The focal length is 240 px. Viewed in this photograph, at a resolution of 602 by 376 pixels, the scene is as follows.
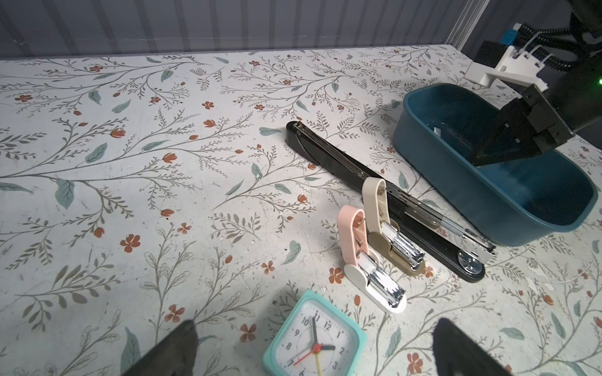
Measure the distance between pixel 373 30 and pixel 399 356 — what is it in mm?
669

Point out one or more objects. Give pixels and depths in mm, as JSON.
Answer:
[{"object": "teal alarm clock", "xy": [314, 351], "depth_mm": 176}, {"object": "long black stapler", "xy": [427, 237], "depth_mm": 264}]

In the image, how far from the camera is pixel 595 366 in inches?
8.42

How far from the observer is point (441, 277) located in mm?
251

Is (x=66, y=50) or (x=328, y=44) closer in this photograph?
(x=66, y=50)

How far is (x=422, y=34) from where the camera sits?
0.684m

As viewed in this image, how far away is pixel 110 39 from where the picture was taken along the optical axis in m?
0.431

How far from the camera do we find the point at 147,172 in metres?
0.282

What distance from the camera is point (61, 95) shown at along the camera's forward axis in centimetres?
33.5

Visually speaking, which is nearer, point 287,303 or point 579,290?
point 287,303

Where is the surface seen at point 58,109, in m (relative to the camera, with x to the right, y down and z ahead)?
(-0.303, -0.092, 0.321)

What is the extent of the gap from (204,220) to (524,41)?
41.3cm

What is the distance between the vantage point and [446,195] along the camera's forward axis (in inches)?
12.17

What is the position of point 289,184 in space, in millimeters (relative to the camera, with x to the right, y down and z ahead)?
(-14, -3, 301)

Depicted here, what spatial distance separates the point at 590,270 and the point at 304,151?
397 mm

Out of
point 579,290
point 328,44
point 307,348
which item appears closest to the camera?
point 307,348

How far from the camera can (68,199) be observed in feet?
0.820

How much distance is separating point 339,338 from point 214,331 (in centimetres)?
10.2
